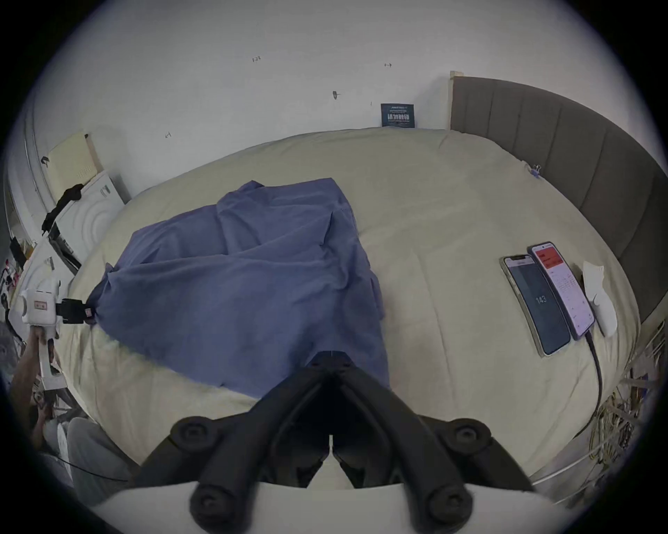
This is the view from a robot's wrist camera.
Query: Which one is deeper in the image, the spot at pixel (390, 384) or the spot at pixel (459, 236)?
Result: It would be the spot at pixel (459, 236).
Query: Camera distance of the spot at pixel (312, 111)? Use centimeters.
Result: About 76.7 centimeters.
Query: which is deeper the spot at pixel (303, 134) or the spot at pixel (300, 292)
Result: The spot at pixel (303, 134), it's more distant.
